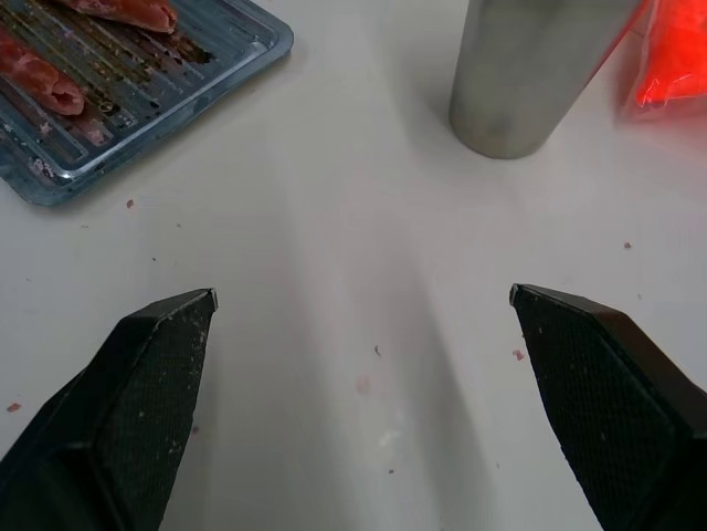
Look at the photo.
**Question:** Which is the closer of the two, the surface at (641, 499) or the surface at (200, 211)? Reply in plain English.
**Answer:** The surface at (641, 499), I think.

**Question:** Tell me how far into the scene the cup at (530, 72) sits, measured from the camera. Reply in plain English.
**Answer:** Estimated at 16.1 cm.

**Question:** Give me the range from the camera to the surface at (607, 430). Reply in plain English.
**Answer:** The camera is 6.8 cm from the surface at (607, 430).

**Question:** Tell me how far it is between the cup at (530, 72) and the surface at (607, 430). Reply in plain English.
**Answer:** Somewhere around 13.8 cm.

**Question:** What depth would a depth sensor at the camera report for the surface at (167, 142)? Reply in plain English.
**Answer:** It's about 19.4 cm away.

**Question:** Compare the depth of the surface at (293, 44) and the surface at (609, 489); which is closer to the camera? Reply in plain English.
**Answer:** The surface at (609, 489) is nearer.

